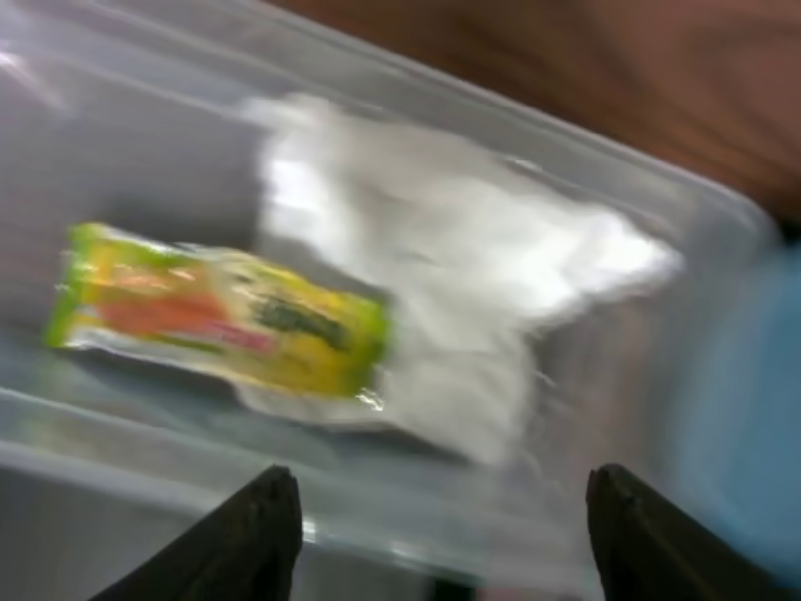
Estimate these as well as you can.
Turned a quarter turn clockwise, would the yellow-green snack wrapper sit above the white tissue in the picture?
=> yes
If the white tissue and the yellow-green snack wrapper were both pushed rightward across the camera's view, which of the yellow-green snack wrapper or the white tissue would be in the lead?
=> the white tissue
